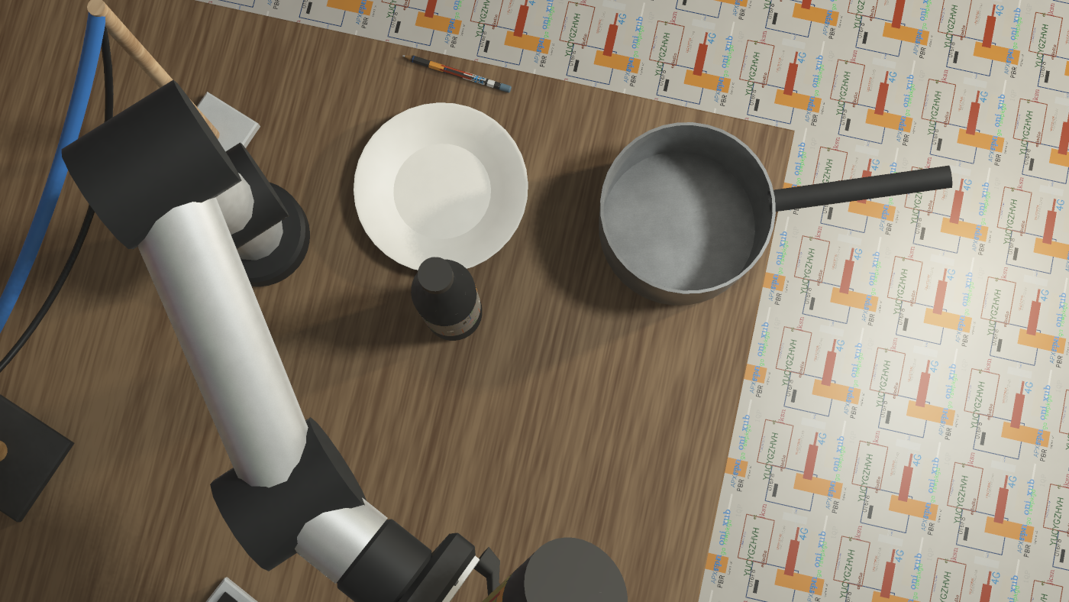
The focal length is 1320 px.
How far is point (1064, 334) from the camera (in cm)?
224.5
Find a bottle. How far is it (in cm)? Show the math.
Position in the image: (447, 299)
Edges: (418, 312), (474, 284)
Size in pixels = √((474 − 418)² + (312 − 284)²) = 63 px
Actual size ≈ 5.7 cm
Distance = focal length × actual size / size in pixels = 1320 × 5.7 / 63 = 119.4 cm
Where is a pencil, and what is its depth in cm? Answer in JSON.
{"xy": [458, 73], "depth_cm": 138.9}
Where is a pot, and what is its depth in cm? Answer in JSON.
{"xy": [709, 209], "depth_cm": 136.9}
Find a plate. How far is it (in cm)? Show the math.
Position in the image: (440, 186)
Edges: (353, 188), (527, 183)
Size in pixels = √((527 − 353)² + (188 − 183)²) = 174 px
Actual size ≈ 17.9 cm
Distance = focal length × actual size / size in pixels = 1320 × 17.9 / 174 = 135.8 cm
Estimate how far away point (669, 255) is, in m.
1.362
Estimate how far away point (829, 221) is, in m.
2.277
